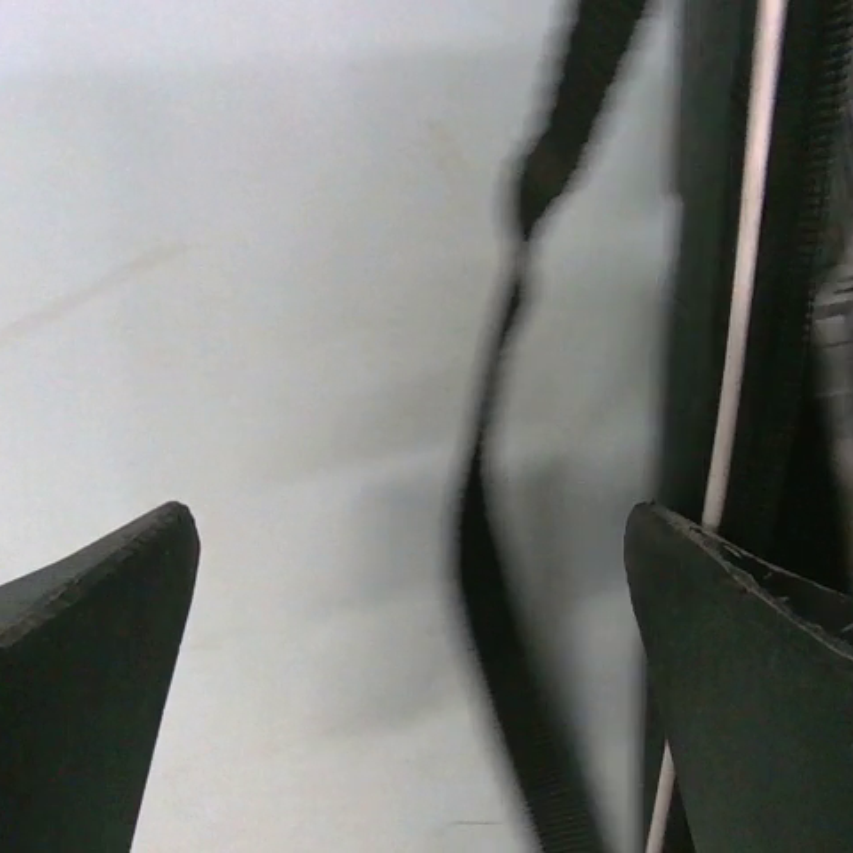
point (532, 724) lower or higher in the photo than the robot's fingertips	lower
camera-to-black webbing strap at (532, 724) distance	22.4 cm
